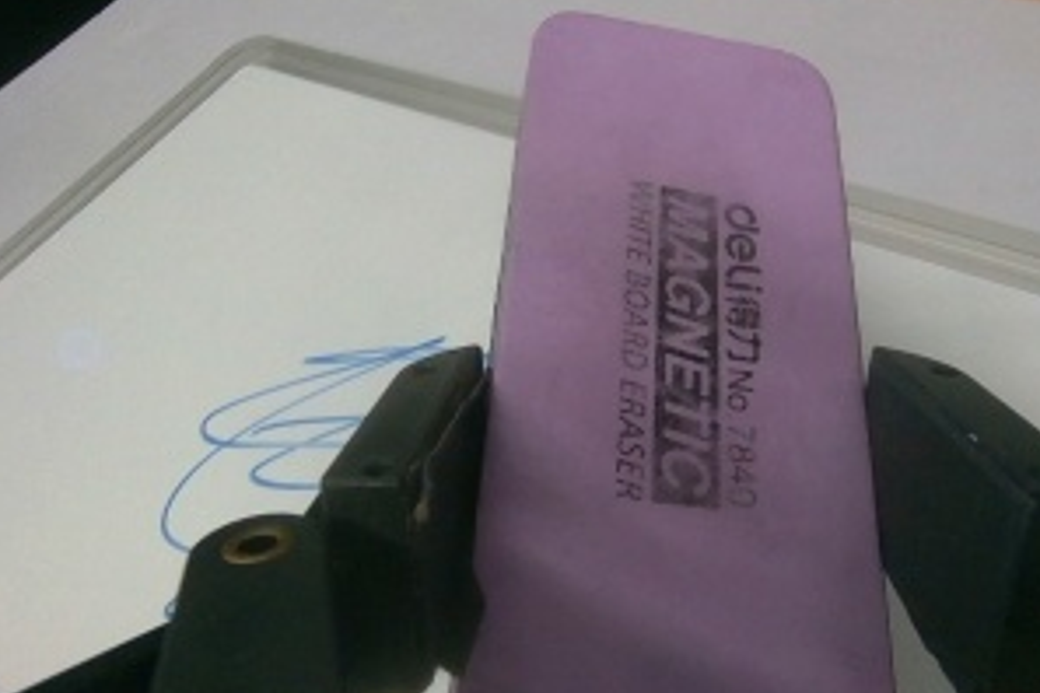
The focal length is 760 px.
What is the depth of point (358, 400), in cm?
22.0
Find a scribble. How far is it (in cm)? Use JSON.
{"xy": [281, 421], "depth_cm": 22.3}
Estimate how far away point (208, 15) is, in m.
0.407
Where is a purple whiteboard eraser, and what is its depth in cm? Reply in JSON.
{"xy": [684, 666], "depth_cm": 7.9}
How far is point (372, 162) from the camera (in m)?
0.278
